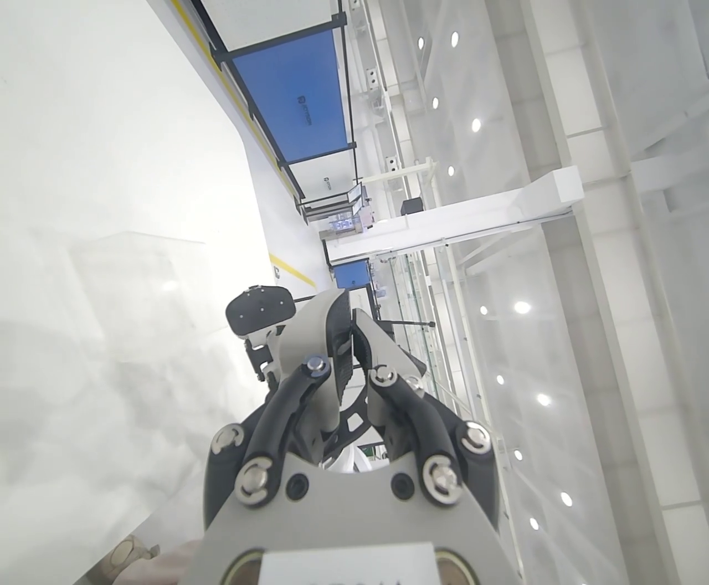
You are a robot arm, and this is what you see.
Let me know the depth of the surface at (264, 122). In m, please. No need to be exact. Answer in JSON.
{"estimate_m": 2.34}
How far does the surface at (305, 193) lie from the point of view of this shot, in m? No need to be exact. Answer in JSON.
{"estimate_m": 3.42}
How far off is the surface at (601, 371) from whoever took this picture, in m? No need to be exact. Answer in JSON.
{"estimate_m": 2.97}
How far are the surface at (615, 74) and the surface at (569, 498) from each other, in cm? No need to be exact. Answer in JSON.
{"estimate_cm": 519}
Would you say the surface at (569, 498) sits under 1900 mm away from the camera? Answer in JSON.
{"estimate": false}
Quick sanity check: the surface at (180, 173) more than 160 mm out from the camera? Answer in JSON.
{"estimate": true}
